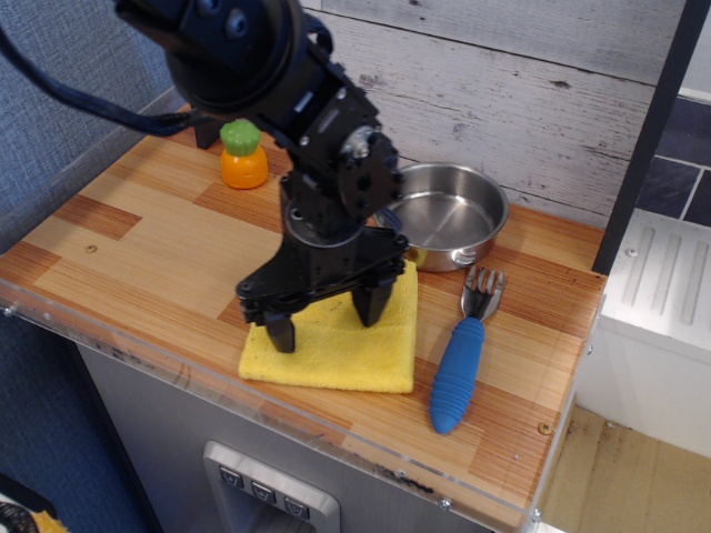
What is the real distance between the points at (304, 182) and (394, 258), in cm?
10.2
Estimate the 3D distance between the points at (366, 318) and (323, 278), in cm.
7.2
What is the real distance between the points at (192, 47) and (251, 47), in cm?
2.0
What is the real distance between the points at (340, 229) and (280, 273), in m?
0.057
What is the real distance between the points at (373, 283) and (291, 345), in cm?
6.5
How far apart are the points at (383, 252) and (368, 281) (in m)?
0.024
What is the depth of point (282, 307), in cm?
38.1
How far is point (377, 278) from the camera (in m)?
0.399
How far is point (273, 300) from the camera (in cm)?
38.0
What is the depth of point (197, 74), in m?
0.214
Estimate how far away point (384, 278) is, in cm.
39.6
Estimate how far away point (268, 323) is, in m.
0.384
